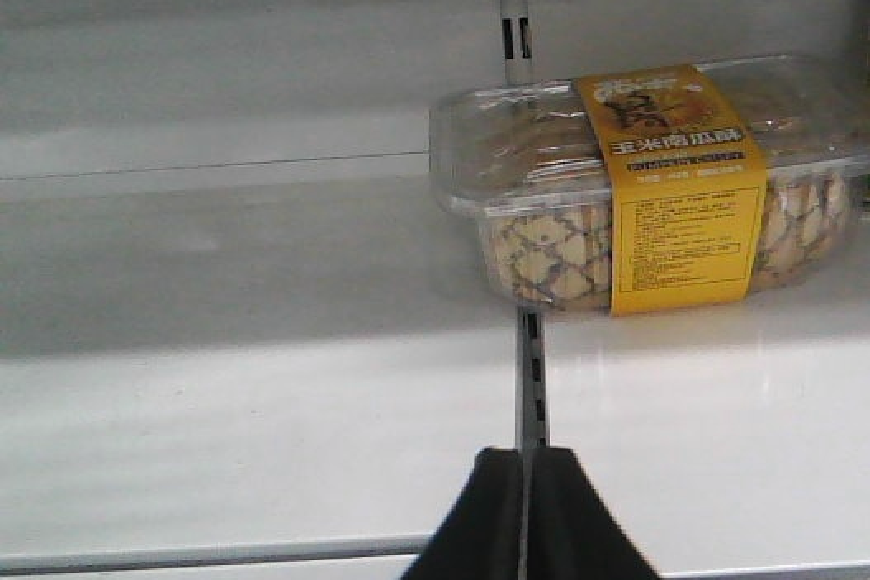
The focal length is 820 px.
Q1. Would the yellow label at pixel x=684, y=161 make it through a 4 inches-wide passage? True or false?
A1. True.

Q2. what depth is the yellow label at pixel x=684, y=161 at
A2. 38.8 centimeters.

